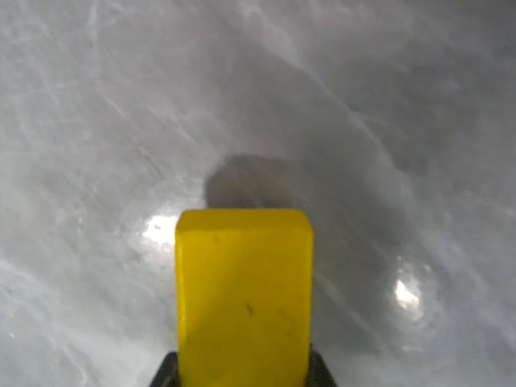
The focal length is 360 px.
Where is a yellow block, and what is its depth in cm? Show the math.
Location: (243, 252)
Edges: (179, 352), (309, 352)
Size in pixels = 309 - 179 = 130 px
True size: about 3.0 cm
Distance = focal length * true size / size in pixels = 360 * 3.0 / 130 = 8.3 cm
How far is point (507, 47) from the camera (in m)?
0.08
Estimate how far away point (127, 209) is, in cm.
10.1
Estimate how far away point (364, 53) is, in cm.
8.2
